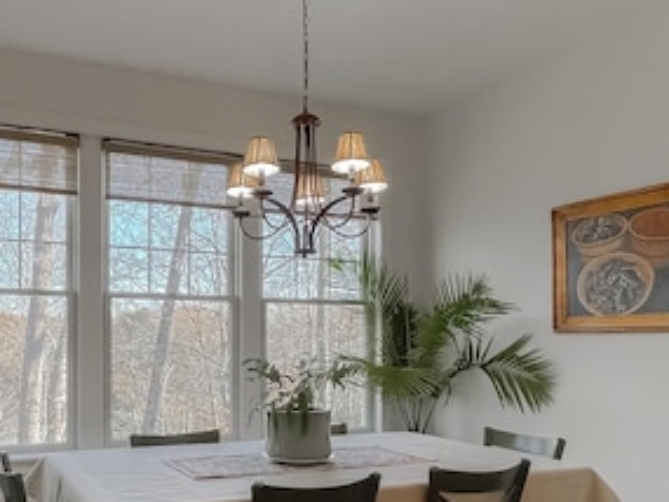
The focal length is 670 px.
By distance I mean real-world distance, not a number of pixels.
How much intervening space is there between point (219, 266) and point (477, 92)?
2.03 meters

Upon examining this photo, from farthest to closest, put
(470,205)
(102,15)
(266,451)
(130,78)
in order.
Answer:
(470,205)
(130,78)
(102,15)
(266,451)

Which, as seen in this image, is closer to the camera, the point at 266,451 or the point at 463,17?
the point at 266,451

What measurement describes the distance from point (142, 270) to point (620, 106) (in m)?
2.72

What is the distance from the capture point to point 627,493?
3.65 metres

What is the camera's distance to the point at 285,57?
4030 mm

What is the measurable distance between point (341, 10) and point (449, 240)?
1.87 metres

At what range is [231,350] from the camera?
4.21 meters

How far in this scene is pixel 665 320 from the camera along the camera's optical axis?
3.54 metres

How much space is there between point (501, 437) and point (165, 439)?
5.05ft

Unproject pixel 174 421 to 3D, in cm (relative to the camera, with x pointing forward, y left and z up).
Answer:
(395, 99, -105)

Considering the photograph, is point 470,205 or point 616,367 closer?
point 616,367

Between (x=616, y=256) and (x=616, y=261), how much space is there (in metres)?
0.02

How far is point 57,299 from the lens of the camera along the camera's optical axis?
368 centimetres

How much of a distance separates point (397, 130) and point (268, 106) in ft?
3.46

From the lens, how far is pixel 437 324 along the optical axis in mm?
4334

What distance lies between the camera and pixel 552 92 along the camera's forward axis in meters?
4.29

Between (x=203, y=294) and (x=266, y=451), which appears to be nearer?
(x=266, y=451)

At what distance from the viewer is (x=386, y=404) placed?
4.79m

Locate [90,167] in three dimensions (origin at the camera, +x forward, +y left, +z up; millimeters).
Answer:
(3822, 1439, 484)

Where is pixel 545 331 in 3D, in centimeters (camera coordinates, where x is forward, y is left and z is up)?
(414, -117, -49)

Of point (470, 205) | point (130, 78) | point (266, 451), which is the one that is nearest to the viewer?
point (266, 451)

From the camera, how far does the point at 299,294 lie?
4.54 meters
